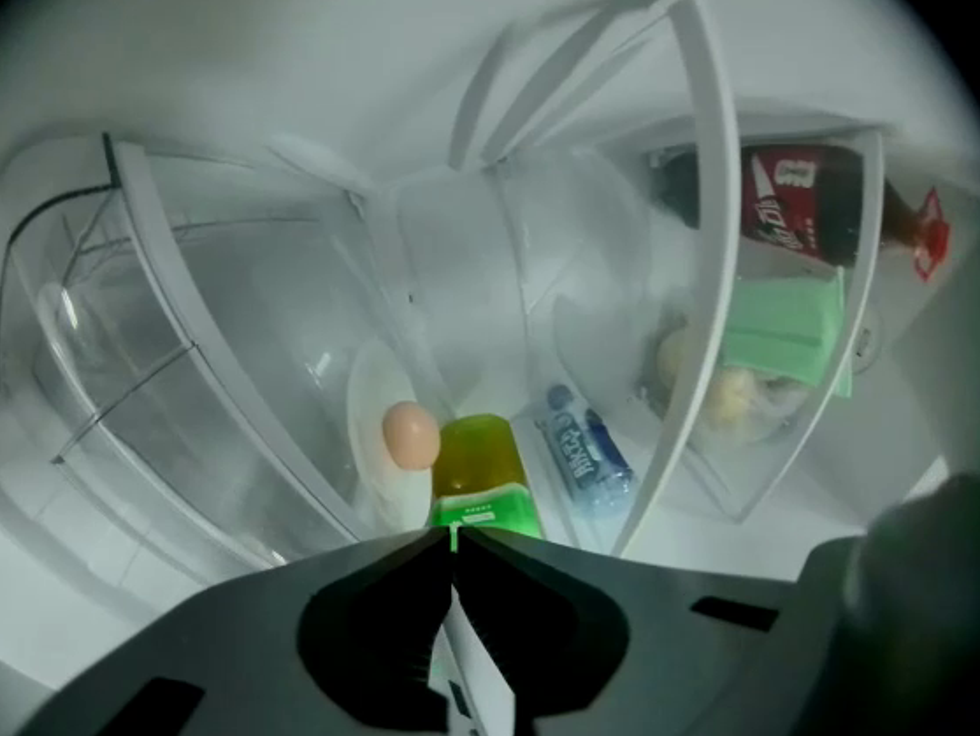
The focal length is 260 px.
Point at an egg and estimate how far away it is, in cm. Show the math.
Location: (411, 434)
Edge pixels: (411, 403), (411, 469)
Span in pixels = 469 - 403 = 66 px
Actual span: about 5.2 cm
Distance = focal length * actual span / span in pixels = 260 * 5.2 / 66 = 20.5 cm
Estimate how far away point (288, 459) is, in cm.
9.5
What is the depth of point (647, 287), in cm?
33.2
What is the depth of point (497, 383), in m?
0.42
